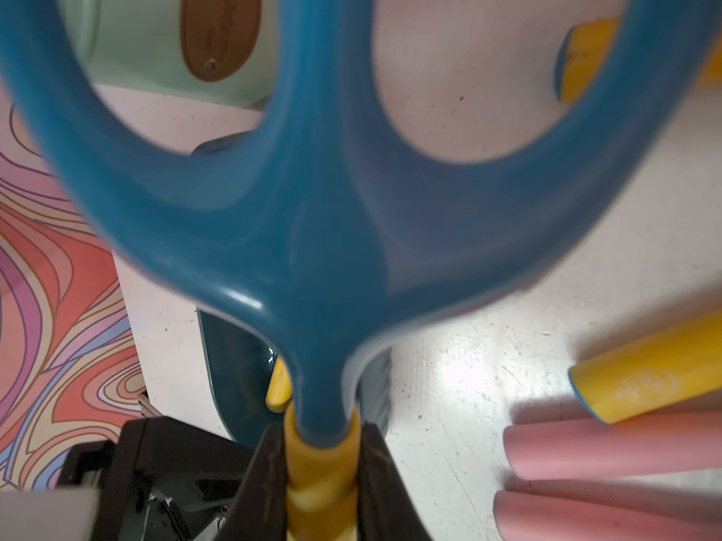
Q1. From where this photo was taken, how far away is the spot at (548, 57), in metres?
A1. 0.146 metres.

Q2. Quick one: depth of the spot at (112, 412), in metres?
A2. 0.586 metres.

Q3. distance from camera to the spot at (73, 341), in metres?
A3. 0.526 metres.

